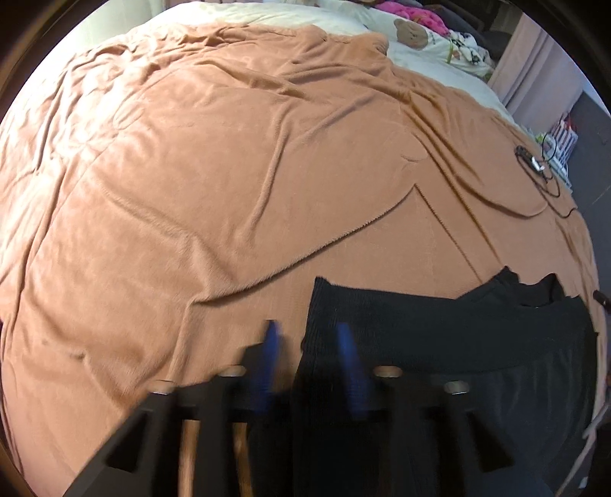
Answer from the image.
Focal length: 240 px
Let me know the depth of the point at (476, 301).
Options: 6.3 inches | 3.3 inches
6.3 inches
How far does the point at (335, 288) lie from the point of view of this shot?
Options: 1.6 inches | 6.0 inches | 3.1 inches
6.0 inches
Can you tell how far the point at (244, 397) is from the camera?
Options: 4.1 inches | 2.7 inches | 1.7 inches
2.7 inches
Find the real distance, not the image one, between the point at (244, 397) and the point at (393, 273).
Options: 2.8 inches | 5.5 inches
5.5 inches
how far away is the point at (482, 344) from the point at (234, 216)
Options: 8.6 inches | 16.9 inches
8.6 inches
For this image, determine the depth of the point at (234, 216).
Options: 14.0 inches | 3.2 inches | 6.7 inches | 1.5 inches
6.7 inches
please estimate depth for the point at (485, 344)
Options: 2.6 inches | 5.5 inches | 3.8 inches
5.5 inches
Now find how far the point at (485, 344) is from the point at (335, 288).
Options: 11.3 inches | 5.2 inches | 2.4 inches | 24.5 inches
5.2 inches
